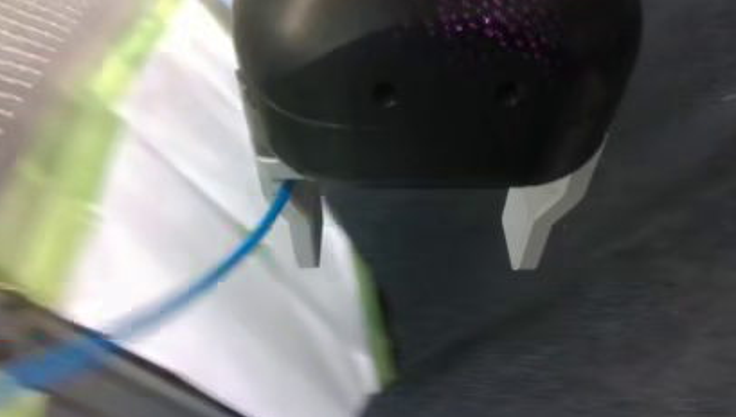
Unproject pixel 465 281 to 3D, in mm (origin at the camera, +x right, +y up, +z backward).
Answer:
(129, -97, -720)

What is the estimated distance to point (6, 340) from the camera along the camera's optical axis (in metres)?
0.267

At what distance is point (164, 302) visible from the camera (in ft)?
1.257

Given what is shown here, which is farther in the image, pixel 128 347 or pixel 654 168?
pixel 654 168

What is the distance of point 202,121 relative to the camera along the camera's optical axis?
61.2cm

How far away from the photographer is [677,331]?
40.9 centimetres

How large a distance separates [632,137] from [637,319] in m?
0.271

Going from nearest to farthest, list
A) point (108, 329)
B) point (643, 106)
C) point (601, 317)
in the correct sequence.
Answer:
point (108, 329) < point (601, 317) < point (643, 106)

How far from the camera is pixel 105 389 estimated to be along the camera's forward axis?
0.305m

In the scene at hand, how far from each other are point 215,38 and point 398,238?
0.382 m

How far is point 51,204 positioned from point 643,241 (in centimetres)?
46.3

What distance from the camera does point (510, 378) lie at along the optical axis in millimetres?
470

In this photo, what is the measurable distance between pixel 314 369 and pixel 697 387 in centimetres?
32.2

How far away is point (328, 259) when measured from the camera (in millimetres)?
715

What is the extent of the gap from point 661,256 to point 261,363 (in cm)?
34.8

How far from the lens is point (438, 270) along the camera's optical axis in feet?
2.489

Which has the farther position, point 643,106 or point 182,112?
point 643,106

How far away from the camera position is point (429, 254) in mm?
775

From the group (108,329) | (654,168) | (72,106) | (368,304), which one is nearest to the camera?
(108,329)

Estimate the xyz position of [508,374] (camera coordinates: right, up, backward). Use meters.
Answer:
(0.123, -0.146, -0.474)

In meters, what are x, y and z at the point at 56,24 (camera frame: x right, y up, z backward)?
(-0.252, 0.149, -0.453)

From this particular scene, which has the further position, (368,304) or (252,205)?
(368,304)

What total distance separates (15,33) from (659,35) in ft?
2.263
